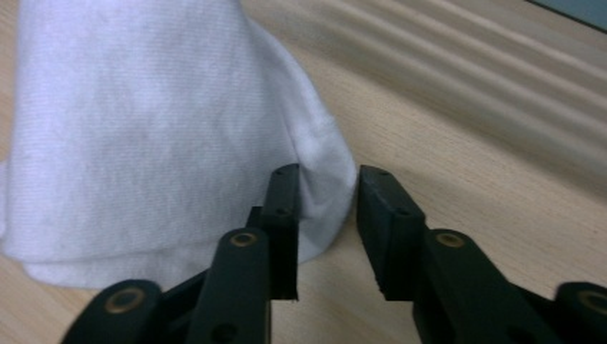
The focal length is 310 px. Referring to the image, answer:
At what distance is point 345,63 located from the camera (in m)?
0.113

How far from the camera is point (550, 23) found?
0.331 feet

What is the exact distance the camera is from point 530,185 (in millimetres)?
102

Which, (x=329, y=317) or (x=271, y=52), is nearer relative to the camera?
(x=271, y=52)

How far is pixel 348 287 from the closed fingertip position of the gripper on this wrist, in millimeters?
36

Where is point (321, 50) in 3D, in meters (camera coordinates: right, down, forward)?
(0.007, -0.045, 0.115)

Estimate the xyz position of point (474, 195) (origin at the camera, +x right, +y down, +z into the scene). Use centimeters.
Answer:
(5.8, 0.8, 10.5)

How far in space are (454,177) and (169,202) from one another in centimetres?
9.2

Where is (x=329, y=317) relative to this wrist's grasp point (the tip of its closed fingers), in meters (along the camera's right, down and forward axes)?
(0.001, 0.047, 0.002)

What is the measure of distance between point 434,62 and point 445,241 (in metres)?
0.068

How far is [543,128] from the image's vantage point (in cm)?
10.1

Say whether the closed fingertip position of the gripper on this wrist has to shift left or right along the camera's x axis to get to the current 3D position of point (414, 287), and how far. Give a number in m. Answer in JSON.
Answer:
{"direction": "right", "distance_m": 0.017}

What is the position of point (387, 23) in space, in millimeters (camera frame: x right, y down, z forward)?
(30, -53, 110)

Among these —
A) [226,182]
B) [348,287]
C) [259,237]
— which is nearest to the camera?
[259,237]

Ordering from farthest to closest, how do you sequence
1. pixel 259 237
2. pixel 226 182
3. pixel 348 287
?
pixel 348 287, pixel 226 182, pixel 259 237

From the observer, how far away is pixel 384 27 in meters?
0.111

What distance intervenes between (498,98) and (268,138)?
7.8 centimetres

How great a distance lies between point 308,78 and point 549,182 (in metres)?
0.086

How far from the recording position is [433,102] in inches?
4.24

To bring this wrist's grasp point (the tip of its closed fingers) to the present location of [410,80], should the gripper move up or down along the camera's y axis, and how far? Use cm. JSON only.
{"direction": "up", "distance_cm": 3.8}

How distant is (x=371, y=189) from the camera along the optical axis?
82 millimetres

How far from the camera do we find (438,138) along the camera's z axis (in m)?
0.107

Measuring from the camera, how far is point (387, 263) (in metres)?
0.073

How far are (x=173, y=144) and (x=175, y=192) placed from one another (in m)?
0.014

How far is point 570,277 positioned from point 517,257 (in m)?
0.016

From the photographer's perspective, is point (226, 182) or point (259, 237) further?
point (226, 182)

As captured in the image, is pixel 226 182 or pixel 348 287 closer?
pixel 226 182
